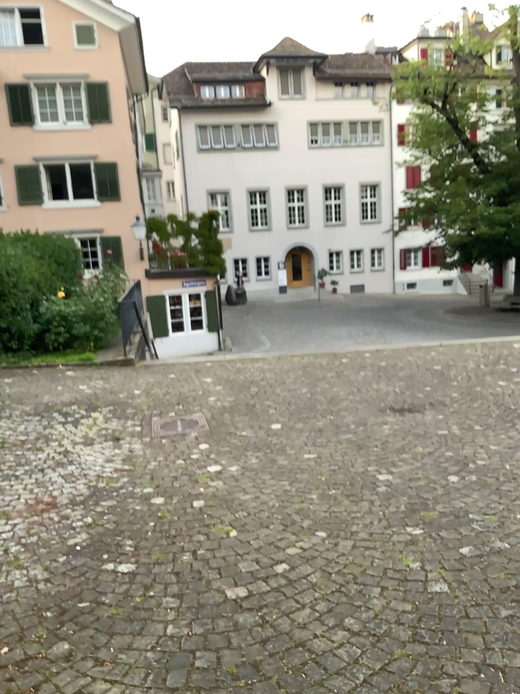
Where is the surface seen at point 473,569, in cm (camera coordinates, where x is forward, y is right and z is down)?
(290, 106, 112)

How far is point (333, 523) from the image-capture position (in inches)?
139

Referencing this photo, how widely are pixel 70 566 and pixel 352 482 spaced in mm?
1982

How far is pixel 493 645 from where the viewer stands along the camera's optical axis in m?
2.32

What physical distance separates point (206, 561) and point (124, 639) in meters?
0.72

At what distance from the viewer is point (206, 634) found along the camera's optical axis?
8.28 ft

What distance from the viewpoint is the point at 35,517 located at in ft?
12.6

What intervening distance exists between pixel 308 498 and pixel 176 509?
89cm

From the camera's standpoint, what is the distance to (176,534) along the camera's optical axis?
3.52 metres

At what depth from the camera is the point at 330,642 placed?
242cm

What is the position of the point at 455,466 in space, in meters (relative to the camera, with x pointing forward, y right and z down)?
(4.35, 1.45, 0.91)

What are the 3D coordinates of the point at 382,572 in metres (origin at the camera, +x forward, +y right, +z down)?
(2.93, 0.61, 1.14)

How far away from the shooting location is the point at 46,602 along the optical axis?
2828mm

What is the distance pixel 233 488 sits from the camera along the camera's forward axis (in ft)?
13.9

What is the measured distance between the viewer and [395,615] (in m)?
2.56
